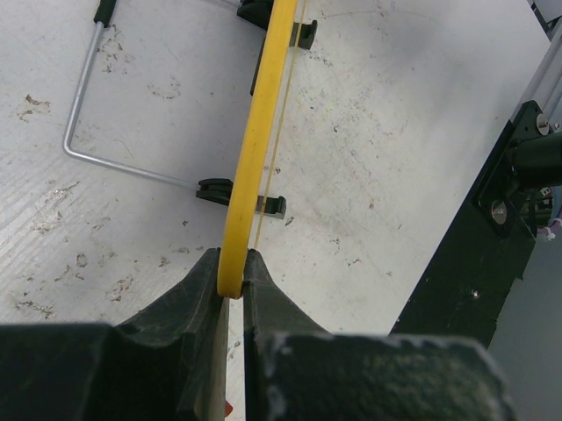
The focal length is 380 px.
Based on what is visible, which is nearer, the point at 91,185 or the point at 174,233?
the point at 91,185

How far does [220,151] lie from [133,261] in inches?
4.26

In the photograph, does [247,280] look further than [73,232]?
No

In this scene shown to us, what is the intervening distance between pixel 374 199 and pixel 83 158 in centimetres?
26.3

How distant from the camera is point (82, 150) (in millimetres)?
247

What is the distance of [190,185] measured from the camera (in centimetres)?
28.2

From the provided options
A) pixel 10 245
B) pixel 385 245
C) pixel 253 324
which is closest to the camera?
pixel 253 324

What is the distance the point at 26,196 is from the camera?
0.227m

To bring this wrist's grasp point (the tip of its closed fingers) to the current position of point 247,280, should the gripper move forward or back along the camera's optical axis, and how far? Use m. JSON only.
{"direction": "back", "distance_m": 0.041}

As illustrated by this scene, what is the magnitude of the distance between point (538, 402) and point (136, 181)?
0.547 meters

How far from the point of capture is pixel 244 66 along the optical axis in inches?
12.48

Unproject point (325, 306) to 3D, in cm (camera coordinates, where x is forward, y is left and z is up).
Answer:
(34.1, -3.9, -8.5)

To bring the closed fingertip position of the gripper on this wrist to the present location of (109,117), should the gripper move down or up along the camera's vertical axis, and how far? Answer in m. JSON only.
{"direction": "up", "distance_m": 0.085}

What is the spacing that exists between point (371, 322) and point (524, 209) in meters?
0.282

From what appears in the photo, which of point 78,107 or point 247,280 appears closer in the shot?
point 247,280

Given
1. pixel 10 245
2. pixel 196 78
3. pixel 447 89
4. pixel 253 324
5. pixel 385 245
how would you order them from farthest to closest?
pixel 447 89, pixel 385 245, pixel 196 78, pixel 10 245, pixel 253 324

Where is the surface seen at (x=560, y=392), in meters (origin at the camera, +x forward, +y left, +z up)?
(0.521, -0.363, -0.238)

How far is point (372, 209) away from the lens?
379 millimetres

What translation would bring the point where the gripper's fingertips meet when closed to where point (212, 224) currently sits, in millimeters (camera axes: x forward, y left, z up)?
(143, 35, 8)

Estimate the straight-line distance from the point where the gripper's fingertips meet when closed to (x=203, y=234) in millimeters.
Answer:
145

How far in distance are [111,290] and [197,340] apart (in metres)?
0.211

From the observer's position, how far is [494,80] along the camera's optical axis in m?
0.504

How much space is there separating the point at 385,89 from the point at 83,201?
0.309m

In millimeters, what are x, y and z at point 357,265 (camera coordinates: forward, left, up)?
(364, -71, -52)

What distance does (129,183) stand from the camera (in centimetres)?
26.1

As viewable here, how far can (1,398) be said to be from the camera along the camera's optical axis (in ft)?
0.093

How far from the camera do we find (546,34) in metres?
0.584
